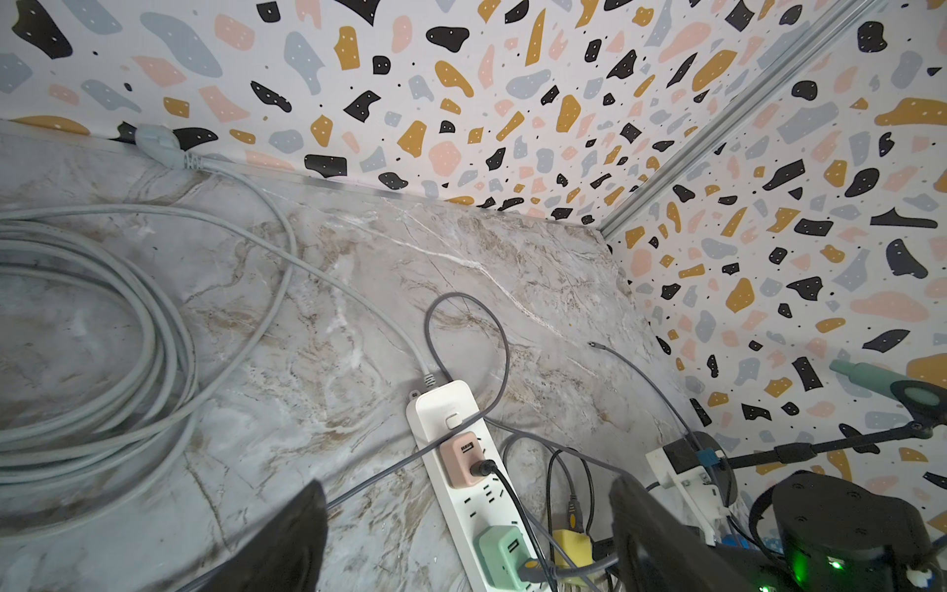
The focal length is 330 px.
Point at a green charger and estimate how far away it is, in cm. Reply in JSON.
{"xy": [497, 543], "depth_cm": 28.2}
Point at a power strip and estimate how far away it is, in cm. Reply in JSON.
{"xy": [478, 506], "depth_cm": 32.8}
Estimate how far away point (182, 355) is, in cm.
29.4
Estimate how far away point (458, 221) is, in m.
0.572
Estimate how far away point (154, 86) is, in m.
0.317
